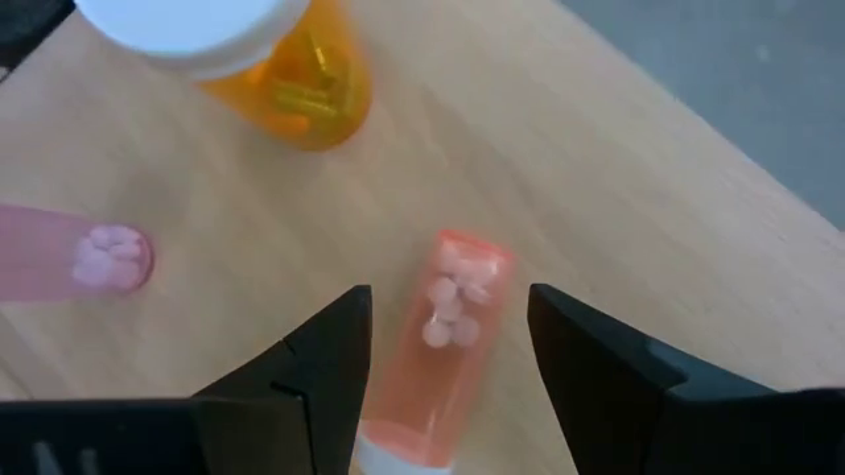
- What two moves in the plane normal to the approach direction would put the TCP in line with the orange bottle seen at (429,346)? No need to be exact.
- 1cm to the left / 2cm down.
